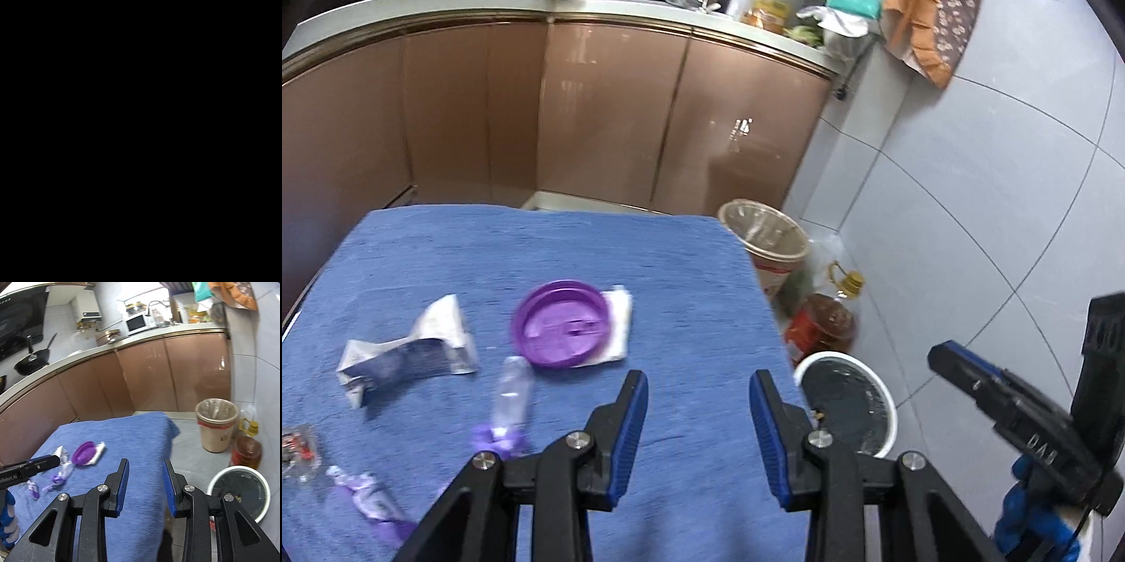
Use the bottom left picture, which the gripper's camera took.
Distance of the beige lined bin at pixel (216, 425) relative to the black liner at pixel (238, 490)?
They're about 14.5 in apart.
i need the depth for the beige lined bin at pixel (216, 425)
Close to 25.0 in.
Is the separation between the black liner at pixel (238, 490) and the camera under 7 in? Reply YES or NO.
NO.
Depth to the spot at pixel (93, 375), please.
It's about 35.8 in away.
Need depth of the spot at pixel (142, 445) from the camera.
It's 13.5 in away.
